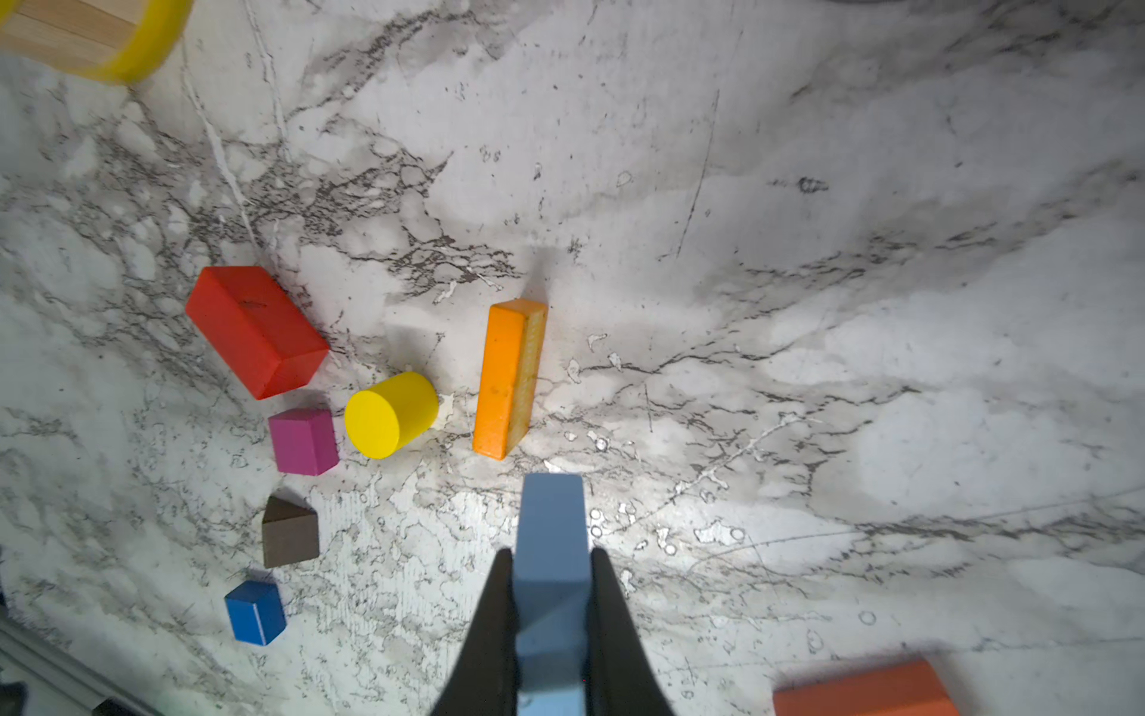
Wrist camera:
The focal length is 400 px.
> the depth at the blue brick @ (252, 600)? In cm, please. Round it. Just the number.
25
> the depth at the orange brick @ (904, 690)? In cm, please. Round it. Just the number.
15
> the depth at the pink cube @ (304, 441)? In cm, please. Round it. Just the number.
21
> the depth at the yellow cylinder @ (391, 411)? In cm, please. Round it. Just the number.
17
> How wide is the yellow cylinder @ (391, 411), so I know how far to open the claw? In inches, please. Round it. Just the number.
1
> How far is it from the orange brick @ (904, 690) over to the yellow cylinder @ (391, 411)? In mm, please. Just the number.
219
